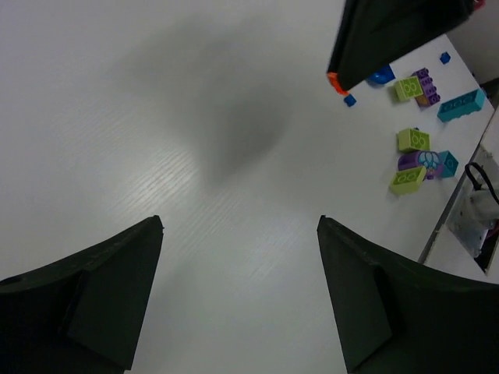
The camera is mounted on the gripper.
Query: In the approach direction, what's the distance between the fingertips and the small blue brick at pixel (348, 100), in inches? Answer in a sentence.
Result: Projected onto the approach axis, the distance from the fingertips to the small blue brick at pixel (348, 100) comes to 11.8 inches.
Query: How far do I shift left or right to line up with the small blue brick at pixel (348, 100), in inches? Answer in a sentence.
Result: The lateral shift required before the jaws line up with the small blue brick at pixel (348, 100) is 5.9 inches right.
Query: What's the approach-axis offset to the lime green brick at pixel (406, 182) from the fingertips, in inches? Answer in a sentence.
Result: Only counting the approach direction, the lime green brick at pixel (406, 182) is forward of the fingertip plane by 8.1 inches.
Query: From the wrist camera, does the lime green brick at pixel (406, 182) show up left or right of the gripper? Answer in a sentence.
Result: The lateral correction needed for the lime green brick at pixel (406, 182) is to the right.
